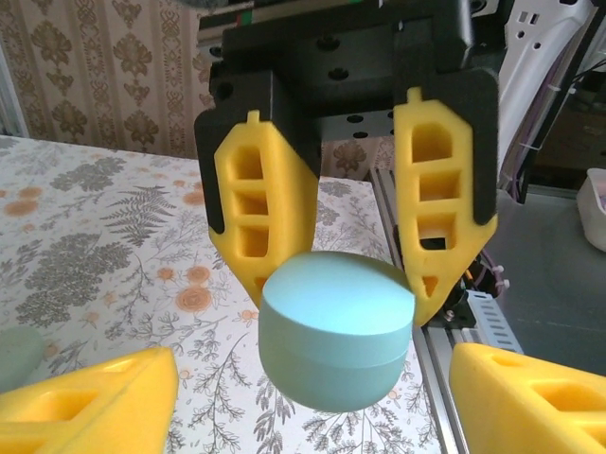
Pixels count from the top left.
What's the range from the camera to the case near <336, 331>? Reply in plain English.
Roughly 0.078m.

I'm about to grab the case near <336, 331>. How wide is it? Reply in plain English.
I'd say 0.037m.

